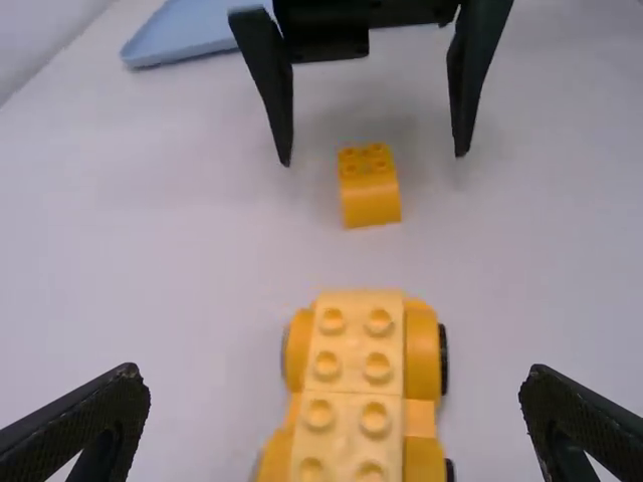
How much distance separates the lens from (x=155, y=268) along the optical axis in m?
0.228

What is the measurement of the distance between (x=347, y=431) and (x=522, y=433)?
0.236 ft

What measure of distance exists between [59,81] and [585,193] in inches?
21.91

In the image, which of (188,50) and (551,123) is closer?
(551,123)

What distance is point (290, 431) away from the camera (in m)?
0.127

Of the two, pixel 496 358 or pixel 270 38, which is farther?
pixel 270 38

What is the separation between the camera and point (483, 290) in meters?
0.183

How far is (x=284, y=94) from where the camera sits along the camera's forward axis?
0.697 ft

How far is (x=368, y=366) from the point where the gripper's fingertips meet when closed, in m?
0.032

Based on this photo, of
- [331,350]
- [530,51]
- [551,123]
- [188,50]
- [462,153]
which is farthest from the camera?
[188,50]

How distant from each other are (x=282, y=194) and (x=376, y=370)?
0.156 m

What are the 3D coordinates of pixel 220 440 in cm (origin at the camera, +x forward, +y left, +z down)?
(15.7, 4.4, 7.9)

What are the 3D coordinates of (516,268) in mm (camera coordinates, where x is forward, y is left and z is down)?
(187, -90, 12)

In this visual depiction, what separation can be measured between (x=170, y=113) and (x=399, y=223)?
10.11 inches

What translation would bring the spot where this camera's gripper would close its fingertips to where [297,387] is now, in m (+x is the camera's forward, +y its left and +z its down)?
(0.045, 0.012, 0.016)

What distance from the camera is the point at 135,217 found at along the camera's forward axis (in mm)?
265

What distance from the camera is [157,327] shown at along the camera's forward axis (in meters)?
0.199

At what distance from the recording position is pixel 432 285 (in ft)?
0.620

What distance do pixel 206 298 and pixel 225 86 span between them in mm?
252

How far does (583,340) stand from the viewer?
159 millimetres

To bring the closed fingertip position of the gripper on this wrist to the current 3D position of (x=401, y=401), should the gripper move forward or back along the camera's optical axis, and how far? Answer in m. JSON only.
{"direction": "forward", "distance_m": 0.022}

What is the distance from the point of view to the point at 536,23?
35.9cm

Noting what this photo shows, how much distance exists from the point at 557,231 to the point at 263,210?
16.5 cm

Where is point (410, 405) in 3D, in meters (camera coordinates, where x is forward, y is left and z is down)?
(0.127, -0.026, 0.052)

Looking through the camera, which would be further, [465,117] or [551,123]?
[551,123]

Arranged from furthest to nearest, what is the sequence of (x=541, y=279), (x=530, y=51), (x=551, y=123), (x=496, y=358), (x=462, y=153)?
1. (x=530, y=51)
2. (x=551, y=123)
3. (x=462, y=153)
4. (x=541, y=279)
5. (x=496, y=358)

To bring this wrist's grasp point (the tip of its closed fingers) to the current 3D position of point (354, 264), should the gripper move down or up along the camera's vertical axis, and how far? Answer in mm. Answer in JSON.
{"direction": "up", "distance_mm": 24}
